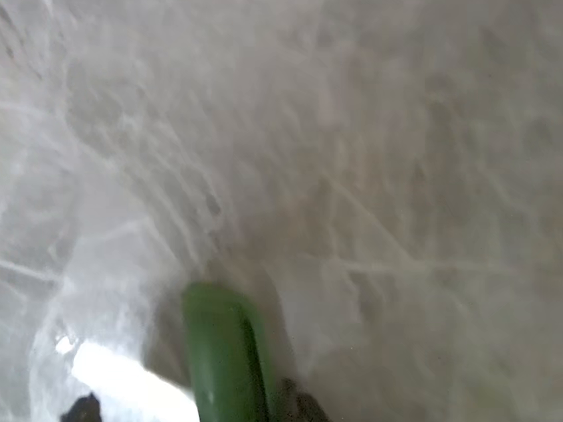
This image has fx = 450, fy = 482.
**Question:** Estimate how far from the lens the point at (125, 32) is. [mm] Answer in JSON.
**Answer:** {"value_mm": 94}

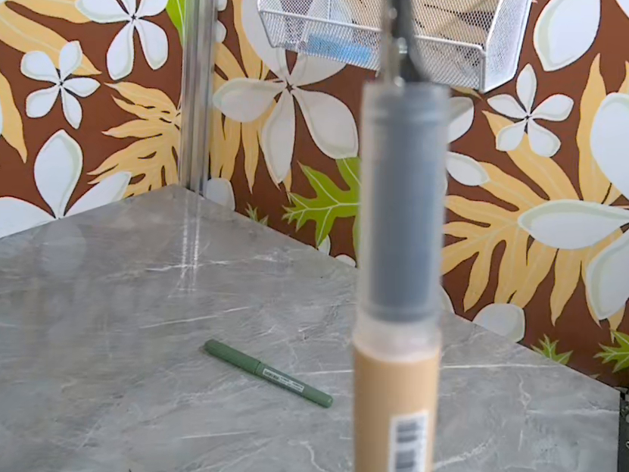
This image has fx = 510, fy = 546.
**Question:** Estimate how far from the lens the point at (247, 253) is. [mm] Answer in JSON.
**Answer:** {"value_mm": 709}

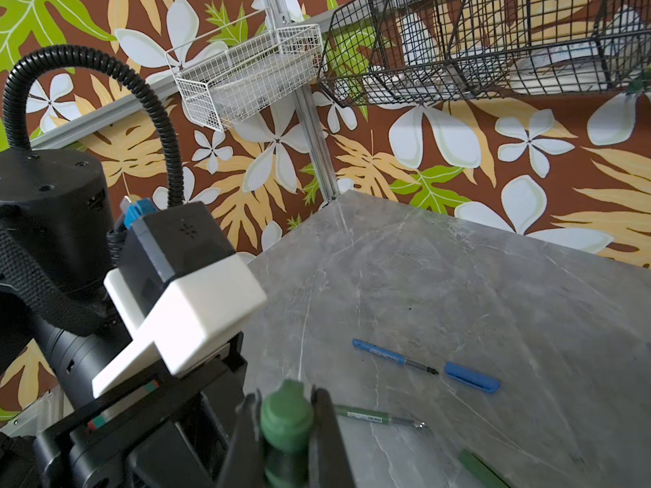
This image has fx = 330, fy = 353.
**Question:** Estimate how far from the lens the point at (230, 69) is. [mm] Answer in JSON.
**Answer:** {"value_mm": 658}

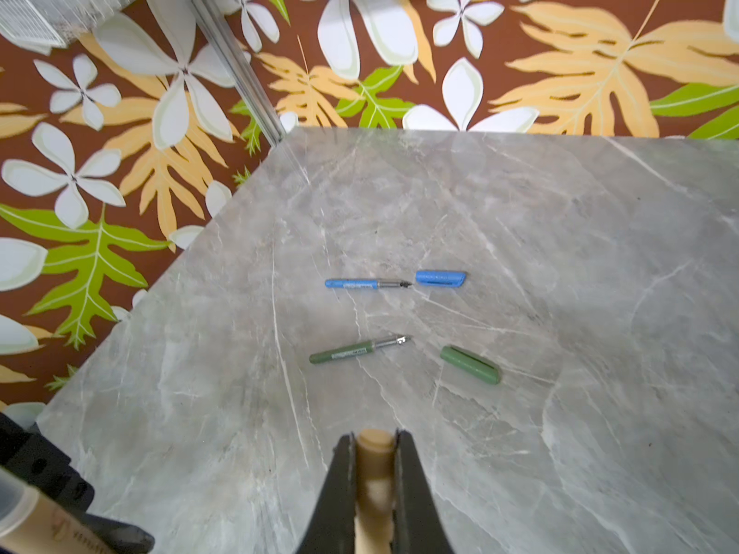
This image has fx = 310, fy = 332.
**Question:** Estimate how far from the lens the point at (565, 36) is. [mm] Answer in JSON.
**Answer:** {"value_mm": 366}

